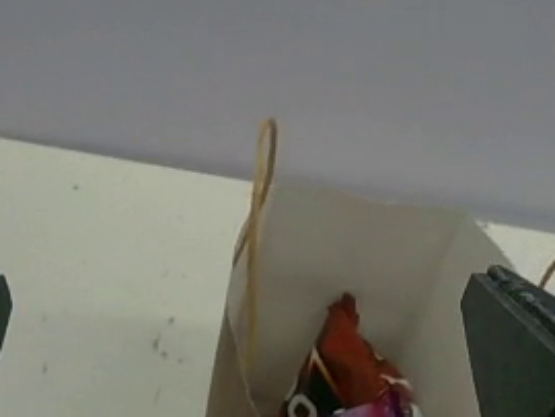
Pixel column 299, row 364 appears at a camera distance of 20.5 in.
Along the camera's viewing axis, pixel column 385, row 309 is 20.3 in out.
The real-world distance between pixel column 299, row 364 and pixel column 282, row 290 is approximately 2.2 in.
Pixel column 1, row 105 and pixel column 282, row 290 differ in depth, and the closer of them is pixel column 282, row 290.
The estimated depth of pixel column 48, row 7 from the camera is 28.3 in.
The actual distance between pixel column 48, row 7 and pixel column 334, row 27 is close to 10.4 in.
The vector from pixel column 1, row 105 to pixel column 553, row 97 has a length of 22.0 in.
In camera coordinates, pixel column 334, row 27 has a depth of 29.6 in.
